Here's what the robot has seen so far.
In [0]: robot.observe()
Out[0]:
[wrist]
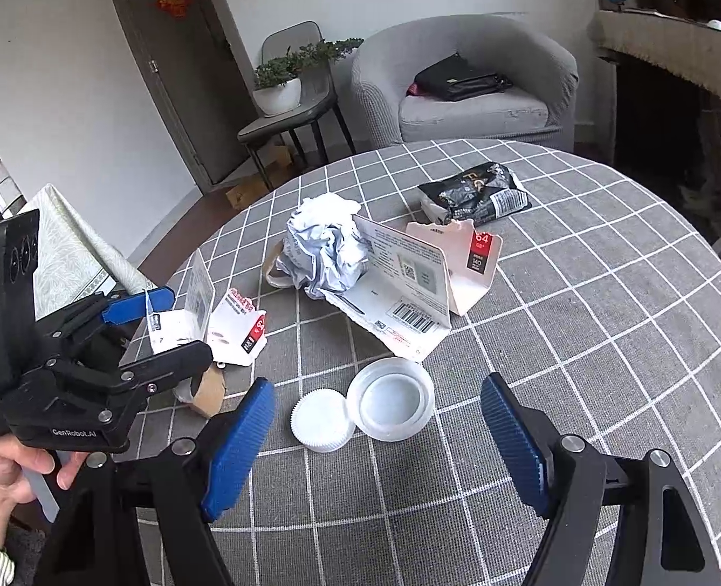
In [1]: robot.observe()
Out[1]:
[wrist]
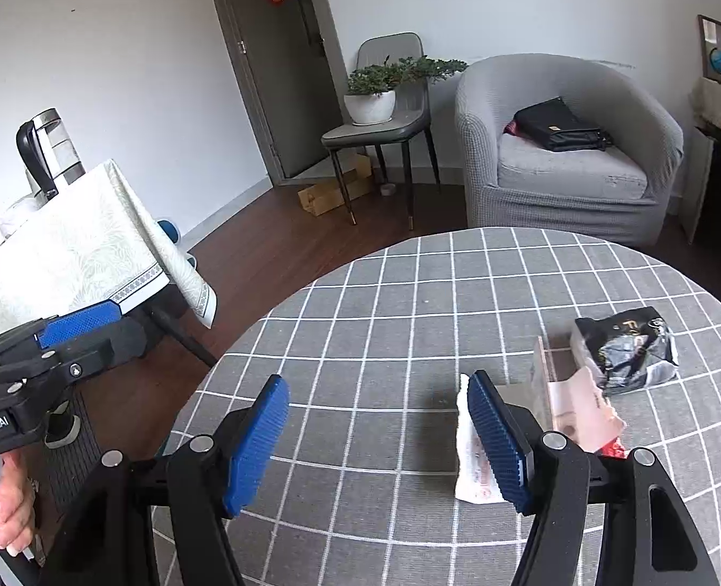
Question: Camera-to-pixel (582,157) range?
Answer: 77.1 centimeters from the camera.

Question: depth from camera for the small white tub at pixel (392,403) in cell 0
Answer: I'd estimate 14.7 centimeters.

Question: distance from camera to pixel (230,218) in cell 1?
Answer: That's 206.5 centimeters.

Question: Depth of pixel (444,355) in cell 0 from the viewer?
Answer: Close to 16.1 centimeters.

